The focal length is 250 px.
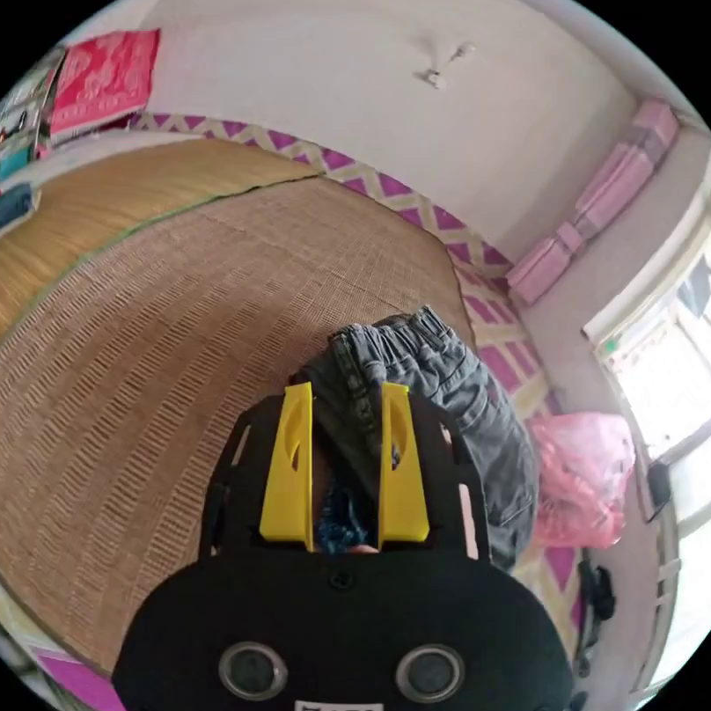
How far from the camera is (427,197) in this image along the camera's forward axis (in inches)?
65.29

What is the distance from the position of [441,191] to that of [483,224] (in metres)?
0.405

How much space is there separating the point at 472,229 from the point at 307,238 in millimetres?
1512

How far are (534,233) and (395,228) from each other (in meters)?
1.201

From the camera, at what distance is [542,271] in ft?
4.645

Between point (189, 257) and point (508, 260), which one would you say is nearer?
point (189, 257)

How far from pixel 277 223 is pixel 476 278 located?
1.357 metres

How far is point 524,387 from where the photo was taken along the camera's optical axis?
2.995ft

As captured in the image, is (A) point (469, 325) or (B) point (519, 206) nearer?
(A) point (469, 325)

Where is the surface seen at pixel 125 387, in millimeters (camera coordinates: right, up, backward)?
(-327, -34, -260)

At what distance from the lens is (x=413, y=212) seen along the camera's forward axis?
5.703 ft

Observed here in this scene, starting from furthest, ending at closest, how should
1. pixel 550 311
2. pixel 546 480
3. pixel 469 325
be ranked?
1. pixel 550 311
2. pixel 469 325
3. pixel 546 480

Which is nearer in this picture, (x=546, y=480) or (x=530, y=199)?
(x=546, y=480)

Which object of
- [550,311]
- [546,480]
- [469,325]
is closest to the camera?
[546,480]

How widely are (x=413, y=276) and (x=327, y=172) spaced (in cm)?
133.6

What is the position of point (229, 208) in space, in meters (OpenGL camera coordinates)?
(-0.425, 0.517, -0.723)

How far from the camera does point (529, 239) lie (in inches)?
63.14

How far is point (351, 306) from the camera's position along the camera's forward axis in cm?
65.6

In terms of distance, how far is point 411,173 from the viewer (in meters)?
1.585

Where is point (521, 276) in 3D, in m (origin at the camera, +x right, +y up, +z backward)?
(1.164, 0.584, -1.512)

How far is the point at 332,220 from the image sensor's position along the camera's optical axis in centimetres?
101.2

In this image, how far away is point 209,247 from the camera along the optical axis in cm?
55.6

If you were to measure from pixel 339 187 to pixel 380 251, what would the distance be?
0.860 metres
